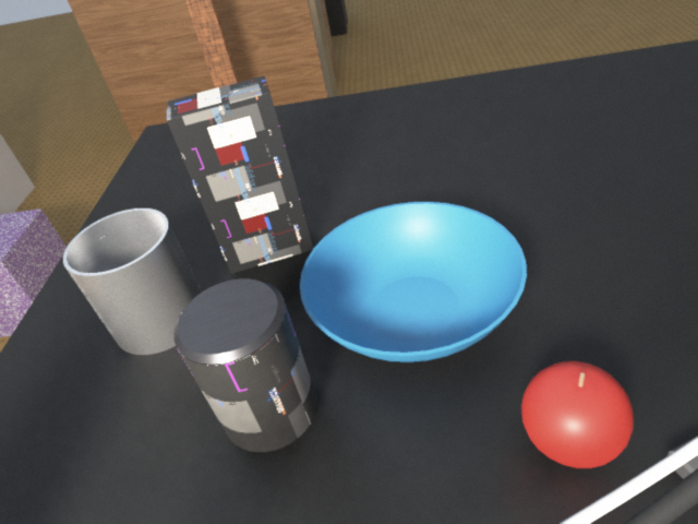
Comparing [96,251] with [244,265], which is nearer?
[96,251]

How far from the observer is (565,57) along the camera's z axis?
2.207 m

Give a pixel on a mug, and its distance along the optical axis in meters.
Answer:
(137,286), 0.441 meters

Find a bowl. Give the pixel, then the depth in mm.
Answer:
[413,281], 495 mm

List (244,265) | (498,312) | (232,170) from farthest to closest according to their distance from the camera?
(244,265)
(232,170)
(498,312)

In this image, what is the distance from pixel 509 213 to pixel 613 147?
0.165 m

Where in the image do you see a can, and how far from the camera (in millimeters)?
[248, 364], 328 millimeters

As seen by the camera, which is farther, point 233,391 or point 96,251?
point 96,251

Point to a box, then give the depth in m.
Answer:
(241, 171), 0.488 m

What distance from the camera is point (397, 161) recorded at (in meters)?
0.666

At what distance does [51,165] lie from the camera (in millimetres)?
2267

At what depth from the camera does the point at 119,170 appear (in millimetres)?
775

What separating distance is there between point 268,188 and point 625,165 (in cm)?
38.1

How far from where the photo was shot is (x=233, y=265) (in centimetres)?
54.9

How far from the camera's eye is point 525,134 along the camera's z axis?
0.661 meters

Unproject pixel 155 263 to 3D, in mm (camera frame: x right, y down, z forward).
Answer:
(-159, 1, 443)

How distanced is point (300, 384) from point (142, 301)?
0.545 ft

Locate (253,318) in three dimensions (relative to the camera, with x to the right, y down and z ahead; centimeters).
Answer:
(-6.0, 3.5, 34.1)

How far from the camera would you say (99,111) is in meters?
2.639

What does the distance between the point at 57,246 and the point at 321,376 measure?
4.379 feet

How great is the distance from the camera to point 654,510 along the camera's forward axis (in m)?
0.203
